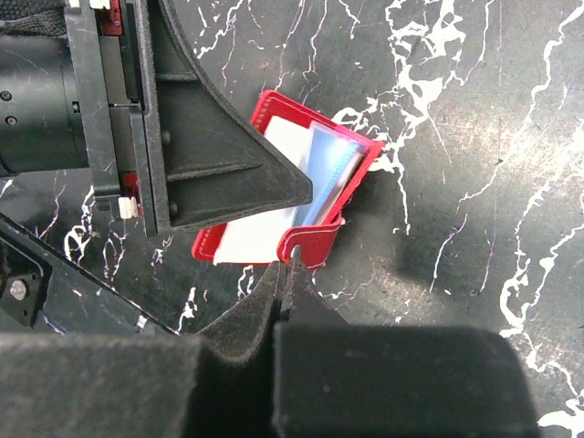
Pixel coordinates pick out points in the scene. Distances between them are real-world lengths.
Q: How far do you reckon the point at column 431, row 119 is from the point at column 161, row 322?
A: 26.1 centimetres.
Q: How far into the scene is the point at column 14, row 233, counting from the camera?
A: 40.0 centimetres.
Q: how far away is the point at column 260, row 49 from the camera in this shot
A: 28.0 centimetres.
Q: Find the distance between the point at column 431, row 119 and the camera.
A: 23.8 centimetres.
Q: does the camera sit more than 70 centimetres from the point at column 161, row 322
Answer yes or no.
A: No.
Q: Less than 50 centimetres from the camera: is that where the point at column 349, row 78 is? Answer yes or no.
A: Yes.
